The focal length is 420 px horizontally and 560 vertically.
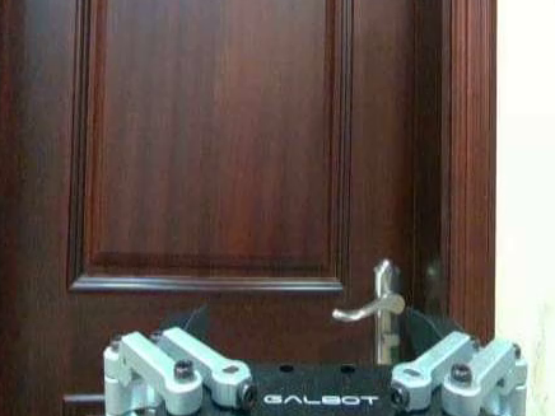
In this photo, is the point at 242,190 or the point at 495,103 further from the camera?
the point at 242,190

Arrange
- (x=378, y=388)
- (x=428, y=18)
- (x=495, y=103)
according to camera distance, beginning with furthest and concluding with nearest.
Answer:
(x=428, y=18) → (x=495, y=103) → (x=378, y=388)

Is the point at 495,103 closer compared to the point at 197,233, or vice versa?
the point at 495,103

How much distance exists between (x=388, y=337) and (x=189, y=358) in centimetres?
55.9

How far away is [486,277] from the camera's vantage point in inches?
22.02

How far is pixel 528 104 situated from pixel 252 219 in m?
0.432

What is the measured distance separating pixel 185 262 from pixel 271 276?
0.442ft

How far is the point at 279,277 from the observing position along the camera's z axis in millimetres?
655

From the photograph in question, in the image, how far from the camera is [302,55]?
658 mm

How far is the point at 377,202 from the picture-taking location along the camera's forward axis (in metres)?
0.666

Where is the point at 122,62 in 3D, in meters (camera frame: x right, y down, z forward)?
(-0.239, -0.169, 0.636)

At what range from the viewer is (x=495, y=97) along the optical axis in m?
0.564

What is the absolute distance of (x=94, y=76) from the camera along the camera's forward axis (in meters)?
0.631

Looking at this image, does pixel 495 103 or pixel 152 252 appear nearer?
pixel 495 103

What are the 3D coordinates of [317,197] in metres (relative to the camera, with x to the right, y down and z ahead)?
(0.064, -0.013, 0.659)

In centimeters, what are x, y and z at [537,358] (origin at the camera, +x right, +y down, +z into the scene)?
(37.6, 16.3, 59.4)

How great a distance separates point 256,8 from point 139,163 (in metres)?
0.260

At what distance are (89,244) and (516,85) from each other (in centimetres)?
66.0

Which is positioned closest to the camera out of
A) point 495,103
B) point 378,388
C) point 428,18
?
point 378,388

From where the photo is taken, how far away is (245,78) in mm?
651

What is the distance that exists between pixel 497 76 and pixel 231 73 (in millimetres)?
400

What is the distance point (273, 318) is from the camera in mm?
652

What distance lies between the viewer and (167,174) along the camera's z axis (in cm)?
64.1
